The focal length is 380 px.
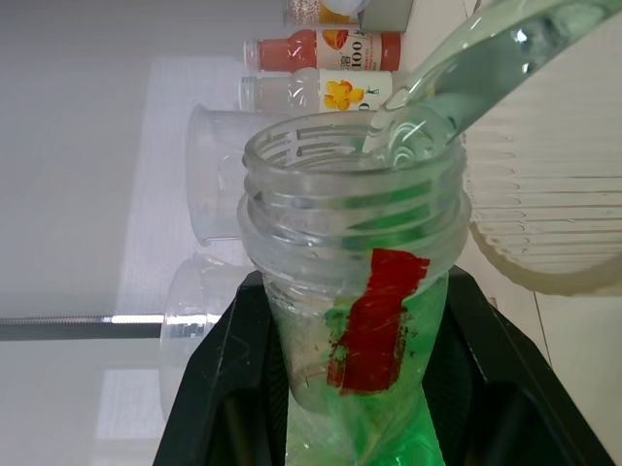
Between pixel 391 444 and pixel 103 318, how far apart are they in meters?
0.633

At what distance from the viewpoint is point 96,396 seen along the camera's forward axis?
556mm

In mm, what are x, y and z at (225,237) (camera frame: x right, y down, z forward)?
(-90, 5, 407)

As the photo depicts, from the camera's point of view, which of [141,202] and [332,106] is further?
[141,202]

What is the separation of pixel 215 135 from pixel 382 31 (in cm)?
22.4

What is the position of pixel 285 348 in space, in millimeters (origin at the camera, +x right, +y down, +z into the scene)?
(-5, 20, 68)

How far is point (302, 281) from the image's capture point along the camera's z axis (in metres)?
0.058

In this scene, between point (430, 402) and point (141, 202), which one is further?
point (141, 202)

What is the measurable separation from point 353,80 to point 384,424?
1.282ft

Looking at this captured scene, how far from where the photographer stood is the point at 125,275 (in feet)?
2.066

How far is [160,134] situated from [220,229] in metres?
0.365

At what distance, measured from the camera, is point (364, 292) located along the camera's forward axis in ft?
0.182

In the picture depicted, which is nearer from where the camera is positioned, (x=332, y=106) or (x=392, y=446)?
(x=392, y=446)

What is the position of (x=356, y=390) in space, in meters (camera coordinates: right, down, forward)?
(0.007, 0.025, 0.062)

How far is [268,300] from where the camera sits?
6.9cm

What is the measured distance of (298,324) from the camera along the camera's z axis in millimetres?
62

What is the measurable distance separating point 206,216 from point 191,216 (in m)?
0.017

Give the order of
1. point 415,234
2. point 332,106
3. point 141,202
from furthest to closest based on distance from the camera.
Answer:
point 141,202 → point 332,106 → point 415,234

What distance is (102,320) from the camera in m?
0.593

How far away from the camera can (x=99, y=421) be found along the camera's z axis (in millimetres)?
545

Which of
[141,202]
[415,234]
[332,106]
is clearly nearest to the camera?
[415,234]

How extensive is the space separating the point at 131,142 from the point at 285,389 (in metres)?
0.713

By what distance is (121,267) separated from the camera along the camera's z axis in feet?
2.074
